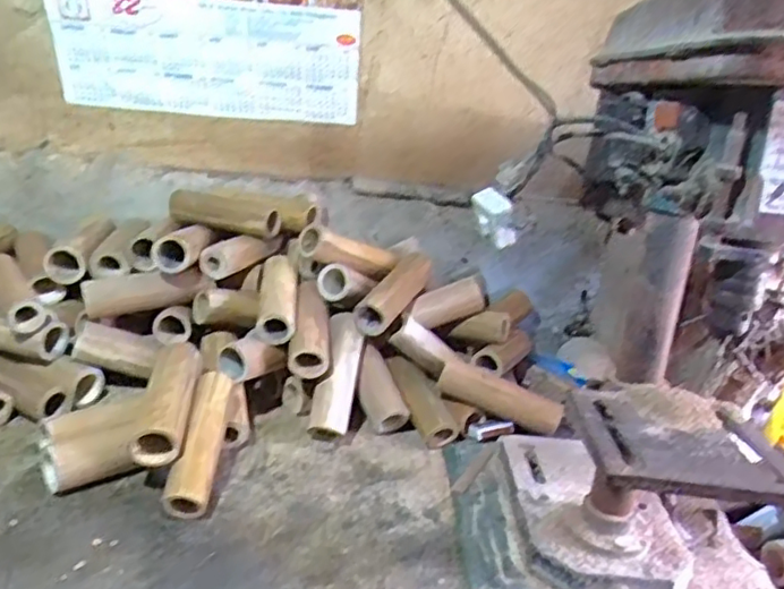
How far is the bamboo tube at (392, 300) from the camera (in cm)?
106.6
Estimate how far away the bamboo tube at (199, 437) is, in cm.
82.6
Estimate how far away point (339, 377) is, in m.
0.964
